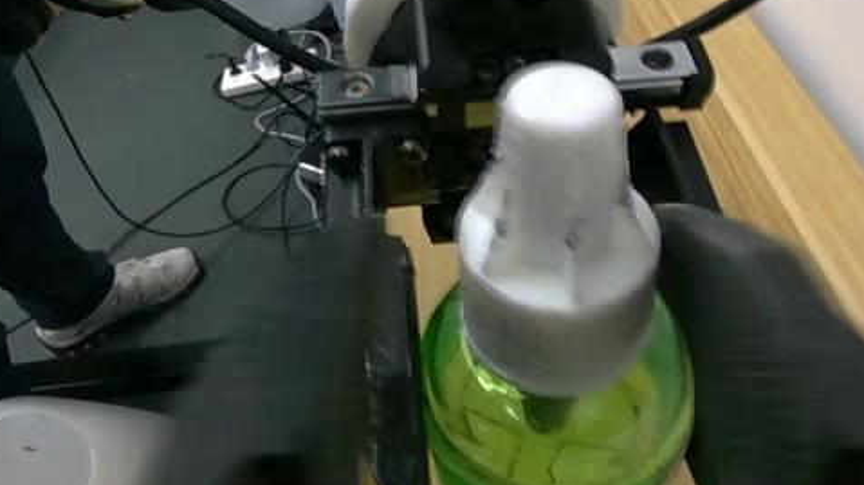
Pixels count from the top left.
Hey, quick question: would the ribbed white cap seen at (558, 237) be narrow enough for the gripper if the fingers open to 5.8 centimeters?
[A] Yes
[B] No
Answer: [A] Yes
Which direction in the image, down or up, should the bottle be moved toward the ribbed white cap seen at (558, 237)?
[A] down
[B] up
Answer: [B] up
